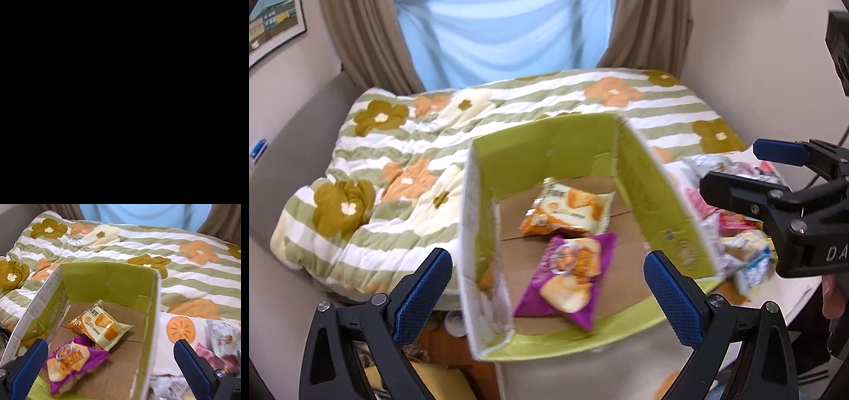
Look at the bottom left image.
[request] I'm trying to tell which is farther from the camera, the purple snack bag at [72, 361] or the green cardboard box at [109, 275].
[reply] green cardboard box
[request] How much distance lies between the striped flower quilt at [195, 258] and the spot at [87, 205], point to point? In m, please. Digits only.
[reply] 1.170
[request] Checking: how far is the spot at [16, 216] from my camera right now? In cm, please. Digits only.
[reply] 91.8
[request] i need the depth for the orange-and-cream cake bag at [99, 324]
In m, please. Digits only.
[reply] 0.321
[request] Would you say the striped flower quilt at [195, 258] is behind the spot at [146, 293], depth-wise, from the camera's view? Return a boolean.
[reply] true
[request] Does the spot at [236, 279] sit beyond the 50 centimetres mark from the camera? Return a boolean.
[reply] true
